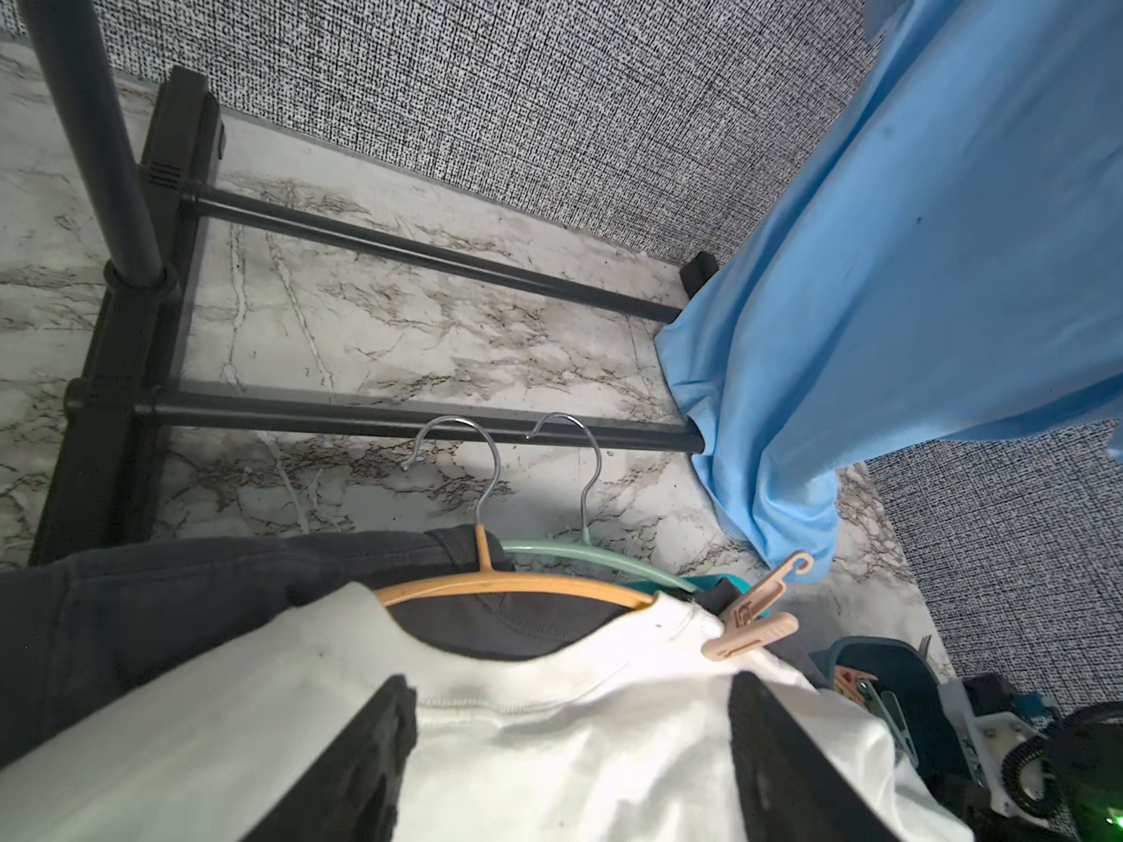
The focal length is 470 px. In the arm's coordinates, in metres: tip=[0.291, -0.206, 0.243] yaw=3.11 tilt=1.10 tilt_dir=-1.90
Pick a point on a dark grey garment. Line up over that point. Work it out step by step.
Dark grey garment: at (90, 621)
Where the gripper would land: (421, 715)
Offset right in the image: about -0.104 m
Offset up in the image: about 0.022 m
Image right, in the arm's axes = (cos(yaw), sin(yaw)) = (cos(3.11), sin(3.11)) = (-1.000, 0.032)
Image up, in the arm's axes = (-sin(yaw), cos(yaw)) = (-0.032, -1.000)
Move = offset right * image right + offset up * image up = -0.104 * (-1.000, 0.032) + 0.022 * (-0.032, -1.000) = (0.103, -0.025) m
New position = tip + move = (0.291, -0.206) + (0.103, -0.025) = (0.394, -0.231) m
Length of the move = sqrt(0.103^2 + (-0.025)^2) = 0.106 m
Lined up before moving (within 0.02 m)? 0.106 >= 0.02, so no
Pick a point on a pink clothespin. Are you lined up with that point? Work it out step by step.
Pink clothespin: at (751, 621)
Where the gripper would land: (421, 715)
Offset right in the image: about 0.175 m
Offset up in the image: about 0.045 m
Image right, in the arm's axes = (cos(yaw), sin(yaw)) = (cos(3.11), sin(3.11)) = (-1.000, 0.032)
Image up, in the arm's axes = (-sin(yaw), cos(yaw)) = (-0.032, -1.000)
Move = offset right * image right + offset up * image up = 0.175 * (-1.000, 0.032) + 0.045 * (-0.032, -1.000) = (-0.176, -0.039) m
New position = tip + move = (0.291, -0.206) + (-0.176, -0.039) = (0.115, -0.245) m
Length of the move = sqrt((-0.176)^2 + (-0.039)^2) = 0.180 m
Lined up (within 0.02 m)? 0.180 >= 0.02, so no
